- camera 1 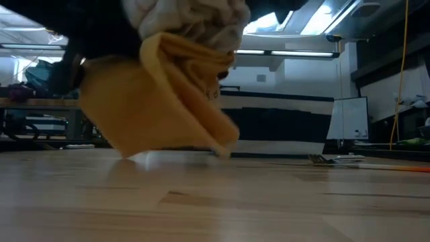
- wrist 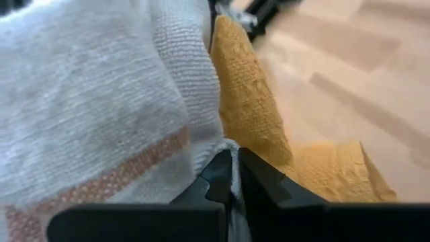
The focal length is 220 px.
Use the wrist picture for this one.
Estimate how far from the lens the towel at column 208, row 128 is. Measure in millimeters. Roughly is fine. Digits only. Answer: 91
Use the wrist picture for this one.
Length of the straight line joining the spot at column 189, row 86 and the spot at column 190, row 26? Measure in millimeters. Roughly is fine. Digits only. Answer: 23
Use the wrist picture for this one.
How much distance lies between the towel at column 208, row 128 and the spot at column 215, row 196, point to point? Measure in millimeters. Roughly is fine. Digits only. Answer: 36
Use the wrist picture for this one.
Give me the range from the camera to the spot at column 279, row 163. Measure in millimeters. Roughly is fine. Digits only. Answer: 109
